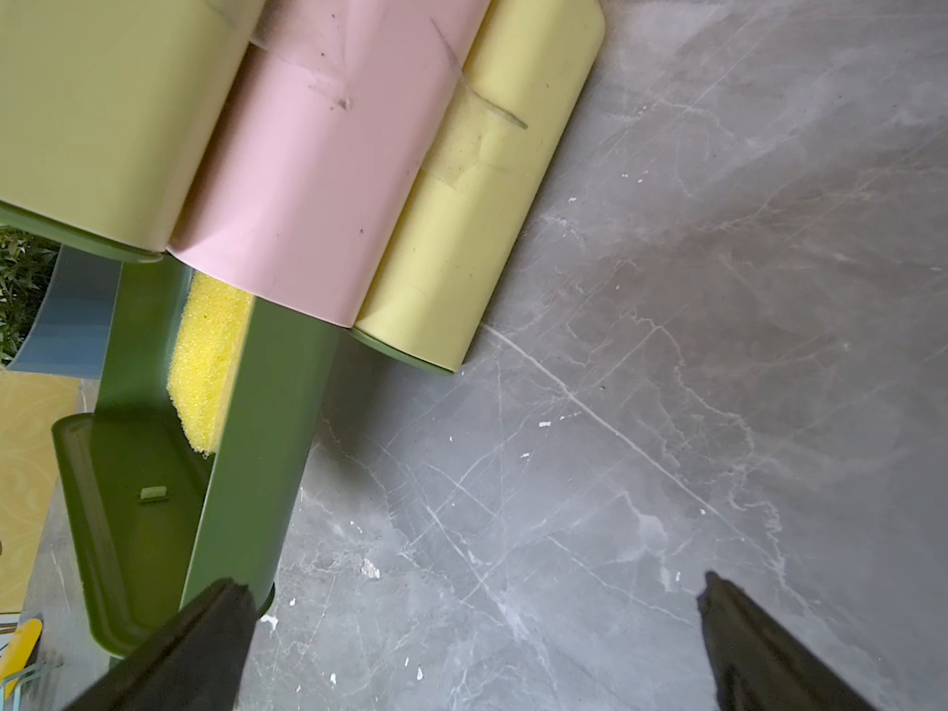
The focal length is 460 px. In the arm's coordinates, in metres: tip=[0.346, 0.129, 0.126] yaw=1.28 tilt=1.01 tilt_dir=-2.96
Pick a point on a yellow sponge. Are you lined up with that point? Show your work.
Yellow sponge: at (216, 314)
Spot straight below the gripper: (642, 576)
Error right in the picture ≈ -0.193 m
Error up in the picture ≈ 0.123 m
Picture right, in the arm's axes = (cos(yaw), sin(yaw)) = (cos(1.28), sin(1.28)) = (0.287, 0.958)
Picture up, in the arm's axes = (-sin(yaw), cos(yaw)) = (-0.958, 0.287)
Move = error right · picture right + error up · picture up = -0.193 · (0.287, 0.958) + 0.123 · (-0.958, 0.287) = (-0.173, -0.150) m
New position = tip + move = (0.346, 0.129) + (-0.173, -0.150) = (0.173, -0.021) m
Length of the move = √((-0.173)² + (-0.150)²) = 0.229 m
Lined up (within 0.02 m)? 0.229 ≥ 0.02, so no
